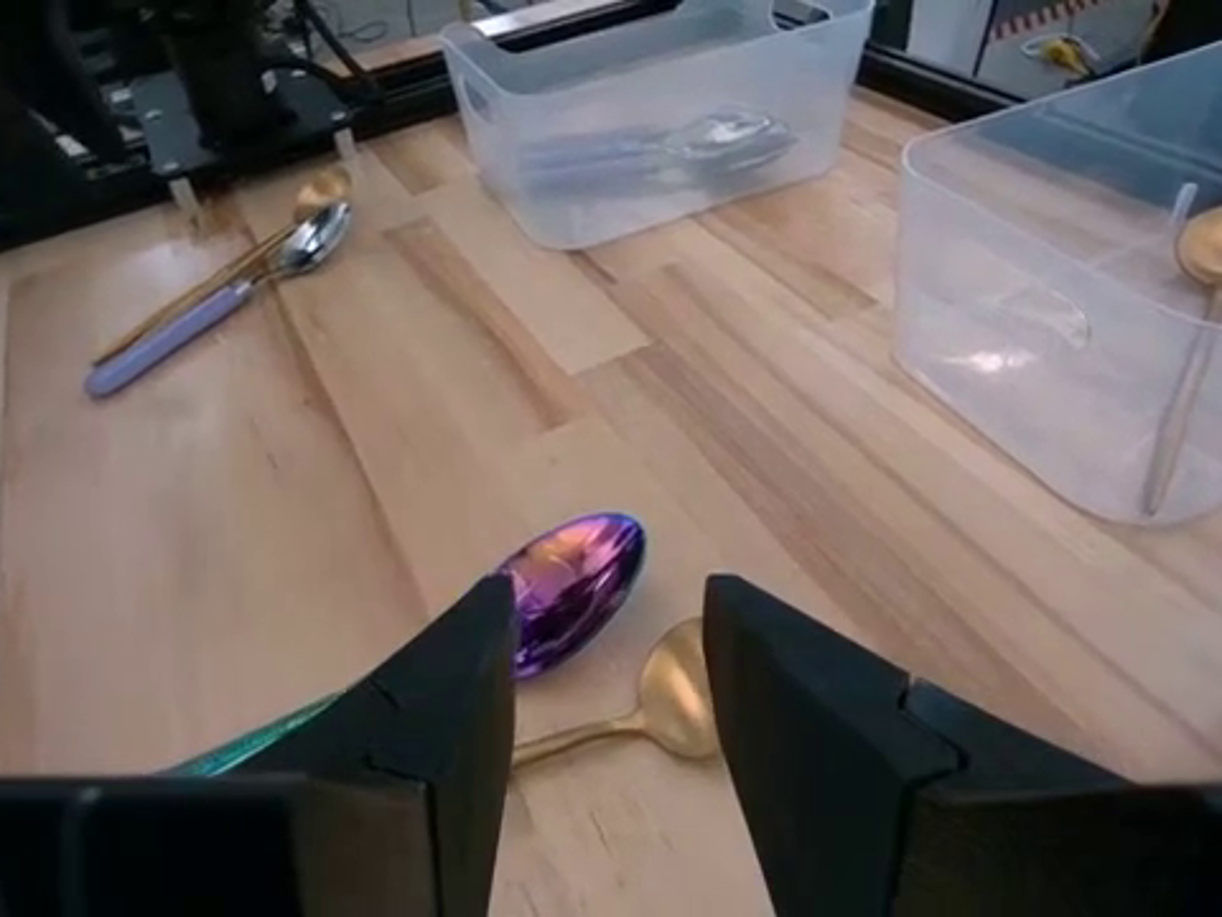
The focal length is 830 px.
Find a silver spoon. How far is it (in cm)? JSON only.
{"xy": [309, 245], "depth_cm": 43.6}
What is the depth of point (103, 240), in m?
0.493
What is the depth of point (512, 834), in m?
0.213
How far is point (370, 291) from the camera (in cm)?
41.5
